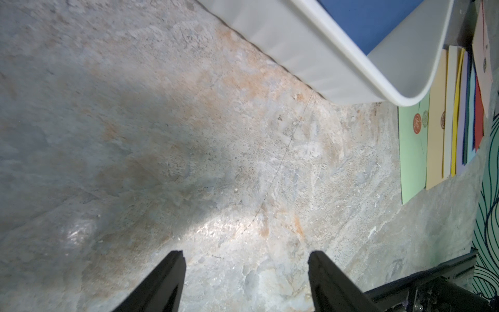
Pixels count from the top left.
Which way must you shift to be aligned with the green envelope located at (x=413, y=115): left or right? right
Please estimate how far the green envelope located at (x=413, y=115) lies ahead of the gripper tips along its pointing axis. around 20.2 cm
